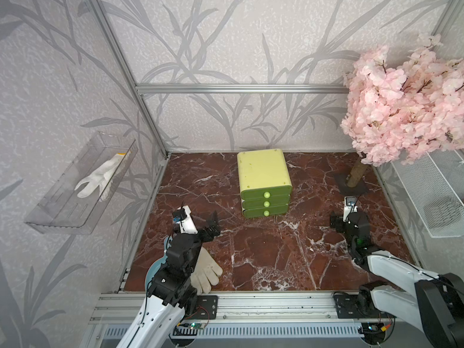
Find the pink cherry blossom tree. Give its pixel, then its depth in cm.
(399, 109), 68.0 cm
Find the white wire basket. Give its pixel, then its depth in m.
(446, 192), 0.641 m
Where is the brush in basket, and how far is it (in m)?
(442, 214), 0.870 m
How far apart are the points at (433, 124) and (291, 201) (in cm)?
60.4
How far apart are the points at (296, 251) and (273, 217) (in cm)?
17.9
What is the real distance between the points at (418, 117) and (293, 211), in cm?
58.2
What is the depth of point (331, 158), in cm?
121.2
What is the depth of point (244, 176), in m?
0.838
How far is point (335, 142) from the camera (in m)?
1.238
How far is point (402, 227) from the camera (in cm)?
99.3
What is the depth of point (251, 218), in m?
0.970
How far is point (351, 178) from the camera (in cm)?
103.1
